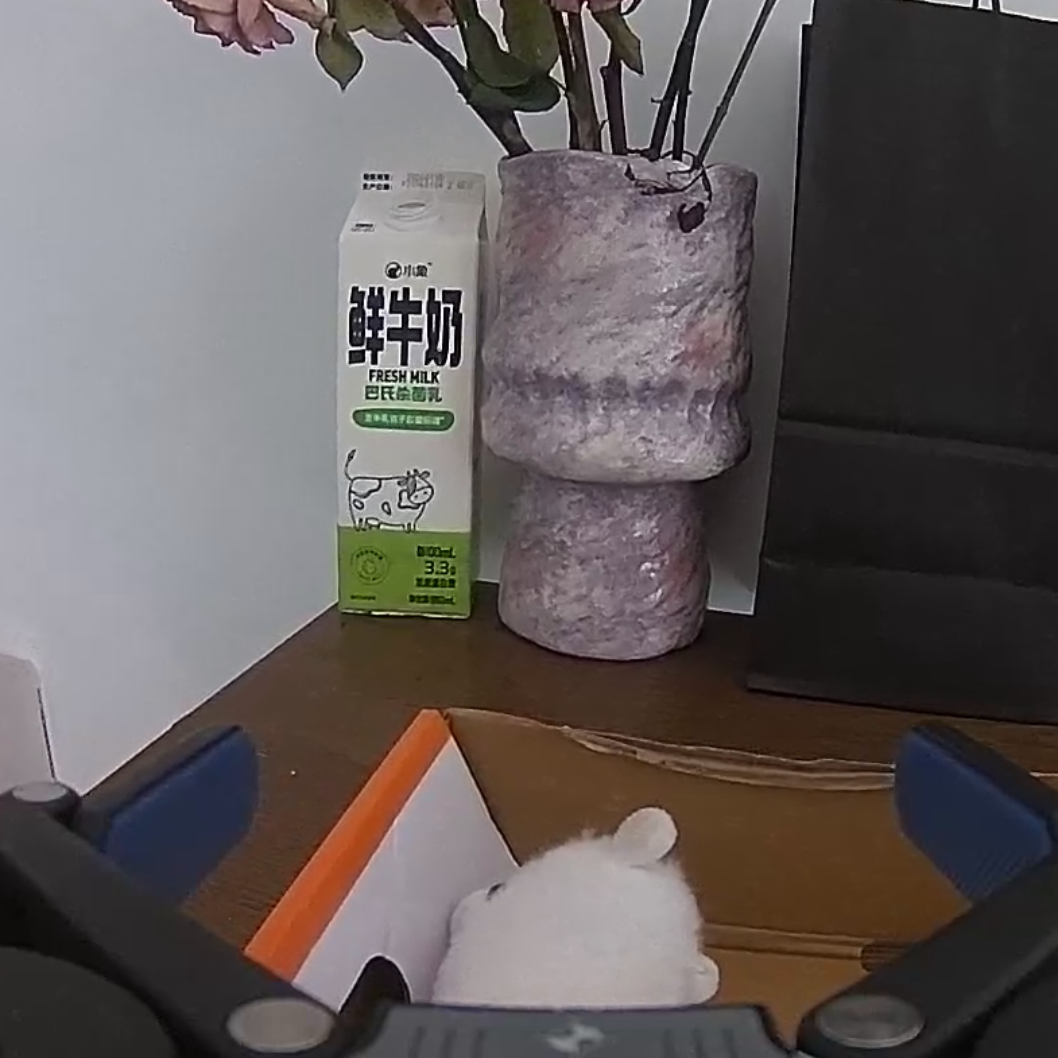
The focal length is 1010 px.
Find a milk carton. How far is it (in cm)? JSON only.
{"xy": [407, 403], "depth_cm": 49.9}
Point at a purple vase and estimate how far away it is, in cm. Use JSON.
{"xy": [615, 403], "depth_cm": 44.6}
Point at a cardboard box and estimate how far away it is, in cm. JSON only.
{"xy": [812, 851], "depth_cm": 26.7}
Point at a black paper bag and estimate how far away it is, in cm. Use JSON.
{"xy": [1046, 378], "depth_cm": 40.7}
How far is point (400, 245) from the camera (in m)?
0.482
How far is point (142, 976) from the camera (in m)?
0.063
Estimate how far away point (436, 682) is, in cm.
45.8
